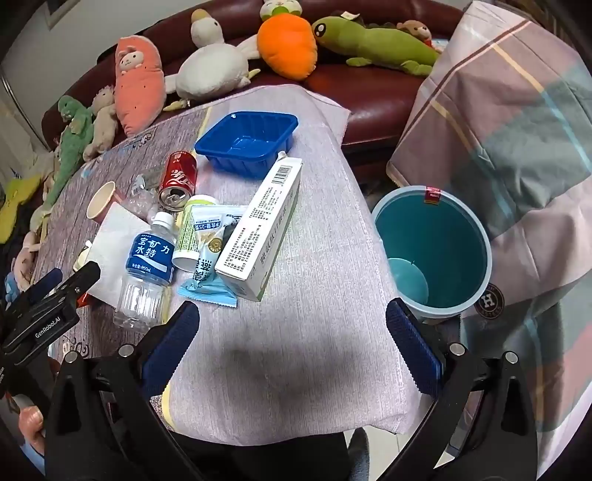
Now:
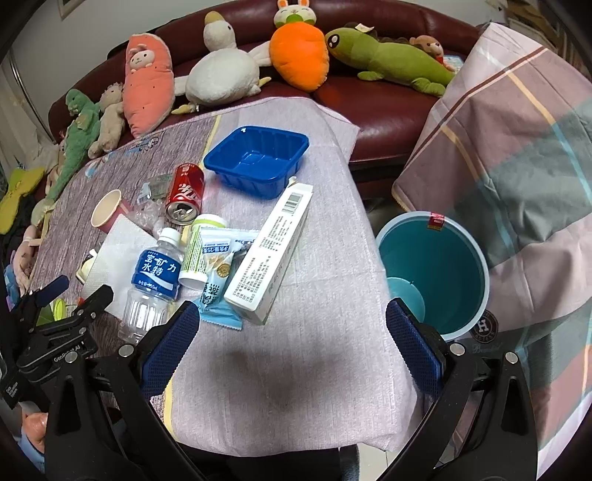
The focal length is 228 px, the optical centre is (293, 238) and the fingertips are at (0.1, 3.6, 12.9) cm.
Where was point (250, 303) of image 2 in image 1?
[241, 273]
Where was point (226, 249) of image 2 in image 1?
[217, 225]
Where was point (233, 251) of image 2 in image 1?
[224, 225]
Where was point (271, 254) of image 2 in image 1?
[261, 222]
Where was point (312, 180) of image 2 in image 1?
[303, 157]
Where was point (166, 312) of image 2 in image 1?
[161, 297]
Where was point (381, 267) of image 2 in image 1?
[378, 238]
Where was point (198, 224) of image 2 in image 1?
[190, 205]
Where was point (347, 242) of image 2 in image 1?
[341, 214]
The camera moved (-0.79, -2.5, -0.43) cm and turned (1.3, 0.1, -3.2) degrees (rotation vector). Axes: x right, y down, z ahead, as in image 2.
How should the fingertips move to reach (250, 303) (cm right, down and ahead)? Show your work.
In image 1: (241, 273)
Lens distortion: too large to triangulate
Depth ≈ 18.2 cm
Right of the camera ≈ -3.5 cm
Down from the camera ≈ 5.5 cm
Offset = (right, down, depth) − fingertips = (-3.5, 5.5, 18.2) − (0.1, 3.6, 12.9) = (-3.6, 1.9, 5.3) cm
Between the fingers? no
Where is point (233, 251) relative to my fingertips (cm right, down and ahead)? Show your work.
In image 1: (224, 225)
Lens distortion: small
Without the rotation = (224, 225) rotated by (-1.3, -0.1, 3.2) degrees = (224, 226)
Disparity in y = 226 − 251 = -25 px
Pixels from centre = 226 − 238 = -12 px
Depth = (focal length × move down − pixels from centre × move ahead) / disparity = (228 × (-2.5) − (-12) × (-0.43)) / (-25) = (-570 − 5.16) / (-25) = -575.16 / (-25) = 23.0 cm
Right of the camera ≈ -6.2 cm
Down from the camera ≈ 1.4 cm
Offset = (right, down, depth) − fingertips = (-6.2, 1.4, 23.0) − (0.1, 3.6, 12.9) = (-6.3, -2.2, 10.1) cm
Between the fingers? no
